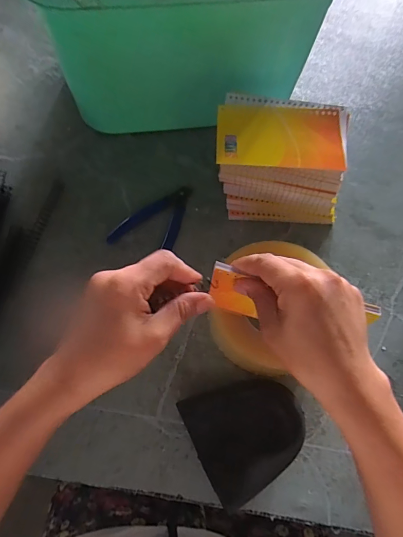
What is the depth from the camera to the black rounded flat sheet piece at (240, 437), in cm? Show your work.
Edges: (193, 395), (243, 506)
True span across the line of sight ≈ 11.6 cm
Apparent span = √((243 − 193)² + (506 − 395)²) = 122 px
Focal length ≈ 360 px
Depth = focal length × true span ÷ apparent span = 360 × 11.6 ÷ 122 = 34.2 cm
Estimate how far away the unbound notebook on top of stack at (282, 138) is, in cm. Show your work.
Edges: (216, 131), (346, 139)
True span across the line of sight ≈ 13.5 cm
Apparent span = √((346 − 216)² + (139 − 131)²) = 130 px
Depth = focal length × true span ÷ apparent span = 360 × 13.5 ÷ 130 = 37.4 cm
